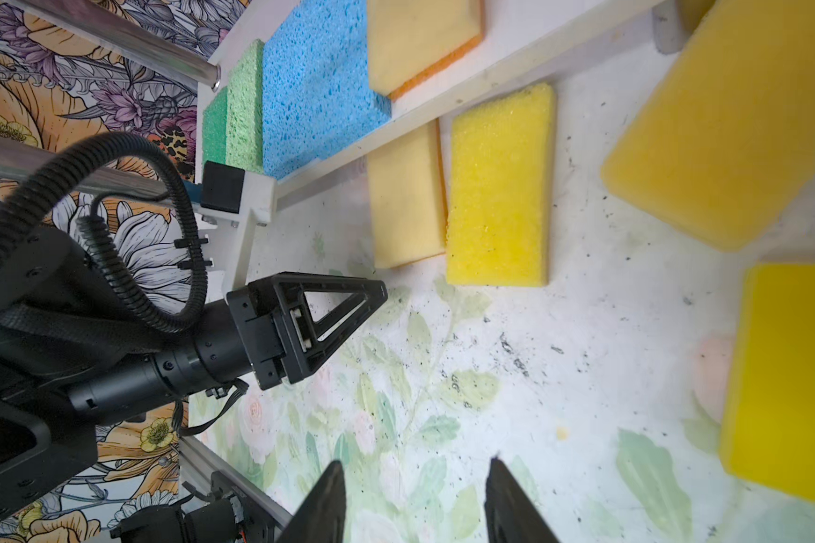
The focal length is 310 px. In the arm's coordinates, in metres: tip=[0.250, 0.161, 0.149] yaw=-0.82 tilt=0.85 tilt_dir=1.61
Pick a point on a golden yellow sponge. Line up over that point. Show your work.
Golden yellow sponge: at (774, 435)
Going straight down, the gripper lands at: (553, 388)
Offset right in the image ≈ 0.091 m
Offset up in the image ≈ 0.000 m
Image right, in the arm's axes = (cos(yaw), sin(yaw)) = (cos(-0.82), sin(-0.82)) = (0.682, -0.731)
Image up, in the arm's axes = (-sin(yaw), cos(yaw)) = (0.731, 0.682)
Move = offset right × image right + offset up × image up = 0.091 × (0.682, -0.731) + 0.000 × (0.731, 0.682) = (0.062, -0.067) m
Goal = tip + move = (0.250, 0.161) + (0.062, -0.067) = (0.312, 0.094) m
Length of the move = √(0.062² + (-0.067)²) = 0.091 m
Lined up before moving (within 0.02 m)? 0.091 ≥ 0.02, so no
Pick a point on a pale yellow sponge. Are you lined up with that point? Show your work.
Pale yellow sponge: at (503, 135)
Going straight down, the gripper lands at: (553, 388)
Offset right in the image ≈ -0.024 m
Offset up in the image ≈ 0.156 m
Image right, in the arm's axes = (cos(yaw), sin(yaw)) = (cos(-0.82), sin(-0.82)) = (0.682, -0.731)
Image up, in the arm's axes = (-sin(yaw), cos(yaw)) = (0.731, 0.682)
Move = offset right × image right + offset up × image up = -0.024 × (0.682, -0.731) + 0.156 × (0.731, 0.682) = (0.098, 0.124) m
Goal = tip + move = (0.250, 0.161) + (0.098, 0.124) = (0.348, 0.285) m
Length of the move = √(0.098² + 0.124²) = 0.158 m
Lined up (within 0.02 m)? 0.158 ≥ 0.02, so no
